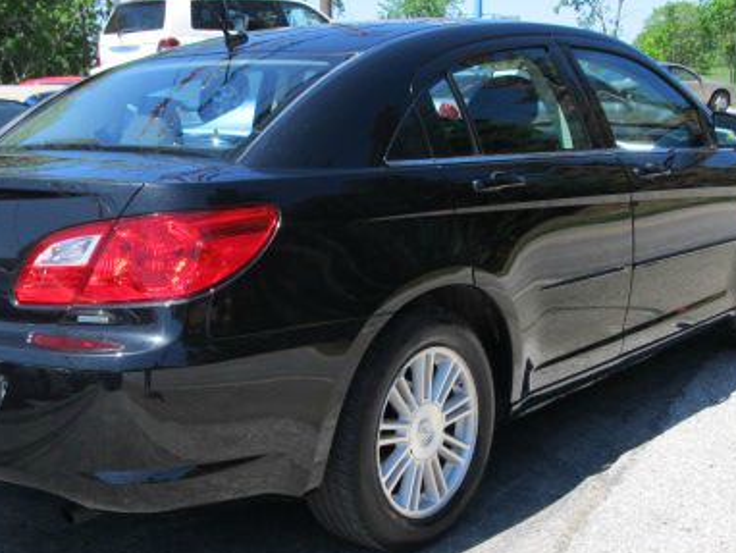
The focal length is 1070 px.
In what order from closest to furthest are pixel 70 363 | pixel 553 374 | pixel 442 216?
pixel 70 363 < pixel 442 216 < pixel 553 374

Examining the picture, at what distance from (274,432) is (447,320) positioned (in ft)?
2.61

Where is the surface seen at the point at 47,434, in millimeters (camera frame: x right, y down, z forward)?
(-857, 423, 2798)

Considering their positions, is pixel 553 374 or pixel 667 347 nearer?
pixel 553 374

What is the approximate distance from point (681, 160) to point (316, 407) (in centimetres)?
249

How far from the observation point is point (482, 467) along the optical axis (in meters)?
3.74

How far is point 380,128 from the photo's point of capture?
3.39 meters

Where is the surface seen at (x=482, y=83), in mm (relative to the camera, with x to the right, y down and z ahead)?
(412, -696, 3900)

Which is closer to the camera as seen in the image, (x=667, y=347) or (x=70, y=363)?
(x=70, y=363)

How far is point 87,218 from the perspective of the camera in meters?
2.84

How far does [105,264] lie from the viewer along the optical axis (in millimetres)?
2806

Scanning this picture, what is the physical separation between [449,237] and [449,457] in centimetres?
75

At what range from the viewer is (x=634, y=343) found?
4563 mm

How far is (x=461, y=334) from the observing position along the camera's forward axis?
355cm

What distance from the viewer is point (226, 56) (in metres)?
3.90

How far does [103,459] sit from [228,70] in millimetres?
1569

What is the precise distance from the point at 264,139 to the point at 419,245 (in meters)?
0.59

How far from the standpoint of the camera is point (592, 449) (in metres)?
4.45

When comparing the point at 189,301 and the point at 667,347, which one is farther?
the point at 667,347

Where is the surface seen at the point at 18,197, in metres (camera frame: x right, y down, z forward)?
(-0.99, -0.22, 2.96)

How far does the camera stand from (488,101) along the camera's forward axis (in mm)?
3901

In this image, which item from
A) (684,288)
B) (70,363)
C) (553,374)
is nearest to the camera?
(70,363)

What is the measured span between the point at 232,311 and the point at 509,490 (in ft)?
5.46
